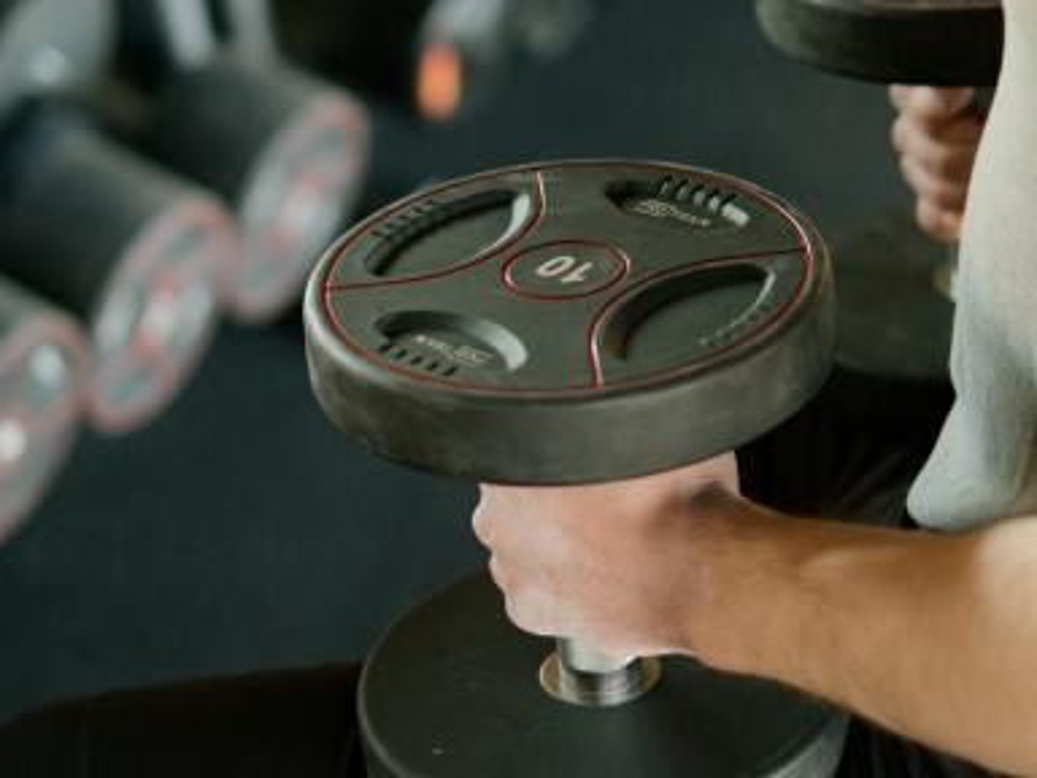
How far is it from the grip hole in plate at pixel (684, 312) over to the black weight plate at pixel (571, 320)?
1.8 inches
Length of the black weight plate at pixel (571, 320) (longest side)?
8.0 inches
Can you tell how far the black weight plate at pixel (571, 320) is from the camera?
45.7 inches
